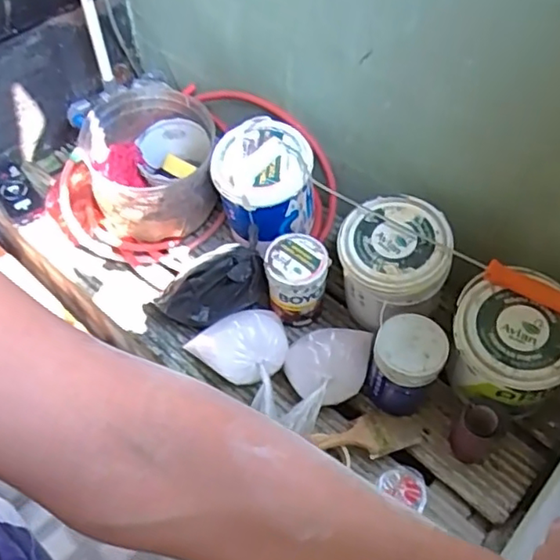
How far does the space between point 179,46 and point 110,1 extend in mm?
158

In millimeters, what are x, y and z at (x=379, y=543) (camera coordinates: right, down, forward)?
(50, 131, 300)

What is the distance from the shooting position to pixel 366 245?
975 millimetres

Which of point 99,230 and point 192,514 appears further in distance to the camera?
point 99,230

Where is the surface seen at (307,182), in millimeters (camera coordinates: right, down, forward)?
(49, -174, 1068)

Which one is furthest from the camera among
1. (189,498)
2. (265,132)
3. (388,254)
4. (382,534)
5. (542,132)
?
(265,132)

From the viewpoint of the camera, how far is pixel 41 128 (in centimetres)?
129.8

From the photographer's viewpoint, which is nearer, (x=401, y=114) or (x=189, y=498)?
(x=189, y=498)

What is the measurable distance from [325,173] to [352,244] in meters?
0.233

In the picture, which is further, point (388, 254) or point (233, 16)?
point (233, 16)

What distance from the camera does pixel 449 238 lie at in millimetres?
976

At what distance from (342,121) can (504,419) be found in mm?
580

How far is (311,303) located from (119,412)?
2.615ft

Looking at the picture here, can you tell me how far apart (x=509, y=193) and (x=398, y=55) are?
0.277 m

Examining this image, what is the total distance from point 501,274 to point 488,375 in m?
0.158

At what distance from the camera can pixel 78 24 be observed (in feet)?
3.889

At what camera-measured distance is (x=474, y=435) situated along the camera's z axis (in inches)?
35.55

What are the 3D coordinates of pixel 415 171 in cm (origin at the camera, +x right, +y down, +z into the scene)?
(23.7, -18.9, 105.0)

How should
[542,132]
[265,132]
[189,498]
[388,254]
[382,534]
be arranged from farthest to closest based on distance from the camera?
[265,132]
[388,254]
[542,132]
[382,534]
[189,498]

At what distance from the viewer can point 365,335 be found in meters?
1.060

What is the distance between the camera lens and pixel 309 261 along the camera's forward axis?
1.023 meters

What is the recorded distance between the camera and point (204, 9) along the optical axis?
3.655ft

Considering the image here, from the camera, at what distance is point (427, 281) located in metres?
0.932
